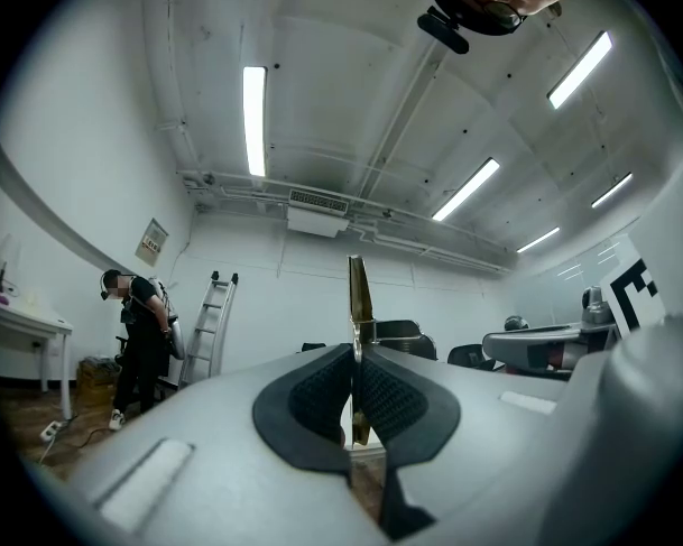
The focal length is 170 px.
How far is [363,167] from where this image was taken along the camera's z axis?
313.40 inches

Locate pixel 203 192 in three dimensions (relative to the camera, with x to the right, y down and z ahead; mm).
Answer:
(-8144, -4623, 7910)

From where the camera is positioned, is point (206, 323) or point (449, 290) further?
point (449, 290)

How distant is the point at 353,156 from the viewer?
740.8 cm

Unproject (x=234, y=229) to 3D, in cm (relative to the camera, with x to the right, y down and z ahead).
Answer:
(-682.4, -273.7, 975.5)

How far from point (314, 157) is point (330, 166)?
943mm

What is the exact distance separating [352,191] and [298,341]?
29.460 feet

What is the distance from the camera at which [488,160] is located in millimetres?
4555

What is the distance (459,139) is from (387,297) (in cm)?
998.5

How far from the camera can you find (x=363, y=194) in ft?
32.489

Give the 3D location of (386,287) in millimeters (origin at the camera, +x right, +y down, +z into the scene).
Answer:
(2958, 977, 10909)

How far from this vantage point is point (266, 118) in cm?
548.7

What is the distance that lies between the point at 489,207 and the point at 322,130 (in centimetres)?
1277.0

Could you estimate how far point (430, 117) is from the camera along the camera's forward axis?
5334mm

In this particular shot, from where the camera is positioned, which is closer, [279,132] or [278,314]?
[279,132]

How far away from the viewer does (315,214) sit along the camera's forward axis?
342.25 inches

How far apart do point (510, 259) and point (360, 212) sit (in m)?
19.255

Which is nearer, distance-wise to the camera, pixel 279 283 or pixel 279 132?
pixel 279 132

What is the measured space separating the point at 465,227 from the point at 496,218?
9.074 ft

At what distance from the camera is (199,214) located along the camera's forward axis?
9.326 metres

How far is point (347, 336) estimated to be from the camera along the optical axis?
9.073 metres
